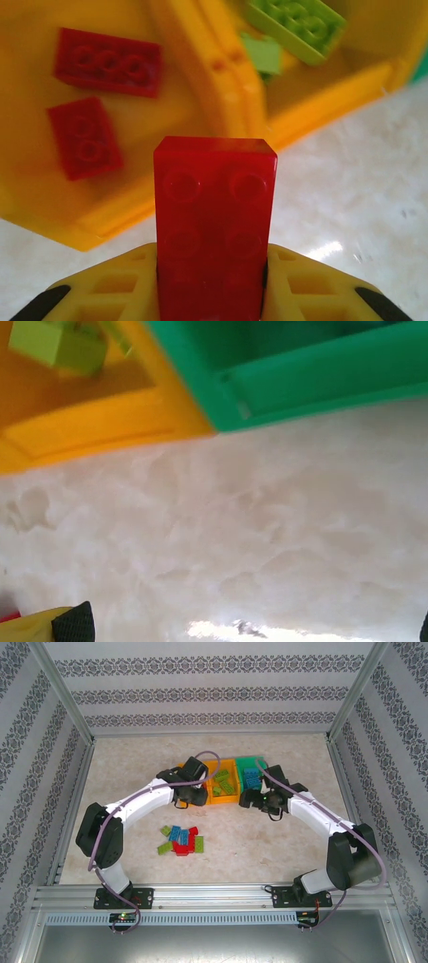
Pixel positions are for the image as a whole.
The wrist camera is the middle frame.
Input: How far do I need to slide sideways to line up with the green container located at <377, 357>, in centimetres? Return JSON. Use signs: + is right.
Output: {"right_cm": 3.9}
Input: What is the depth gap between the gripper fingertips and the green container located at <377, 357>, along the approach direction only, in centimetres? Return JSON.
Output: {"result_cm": 5.7}
